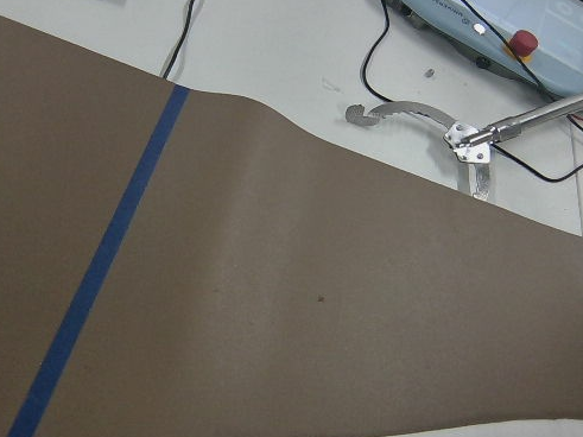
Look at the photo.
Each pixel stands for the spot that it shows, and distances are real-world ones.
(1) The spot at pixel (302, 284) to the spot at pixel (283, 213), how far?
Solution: 4.7 centimetres
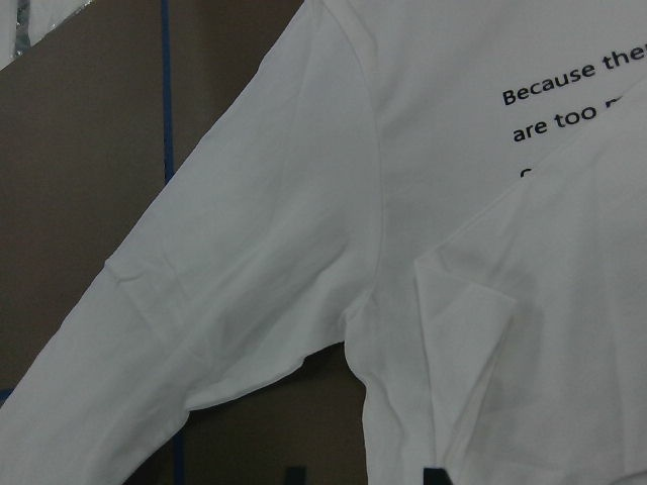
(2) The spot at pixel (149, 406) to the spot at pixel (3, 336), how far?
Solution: 22.4 centimetres
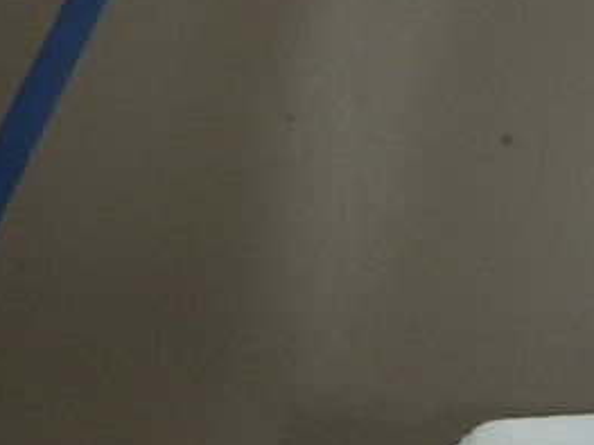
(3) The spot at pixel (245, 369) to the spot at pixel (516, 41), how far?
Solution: 12.5 centimetres
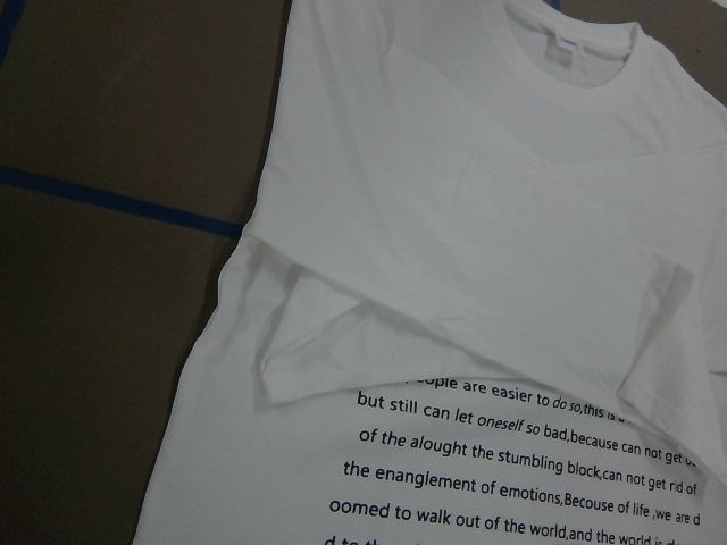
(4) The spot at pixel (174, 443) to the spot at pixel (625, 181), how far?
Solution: 42.5 centimetres
